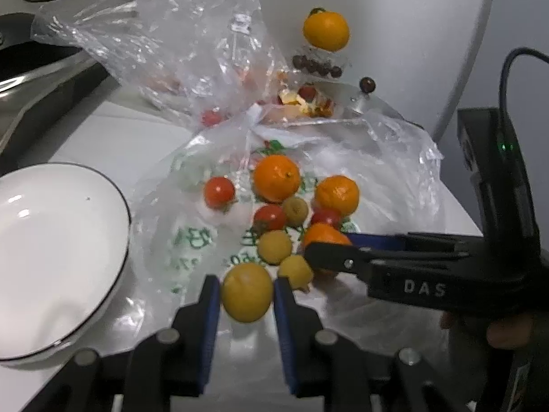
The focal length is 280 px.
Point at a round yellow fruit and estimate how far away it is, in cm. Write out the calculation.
Location: (247, 288)
Endpoints: (247, 262), (247, 322)
Span in pixels = 322 - 262 = 60 px
Real span ≈ 2.6 cm
Depth = focal length × real span / span in pixels = 280 × 2.6 / 60 = 12.1 cm
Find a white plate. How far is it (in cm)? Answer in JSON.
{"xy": [30, 261], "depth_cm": 15.8}
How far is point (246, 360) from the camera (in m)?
0.152
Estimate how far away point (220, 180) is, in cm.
23.8
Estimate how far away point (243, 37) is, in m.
0.316
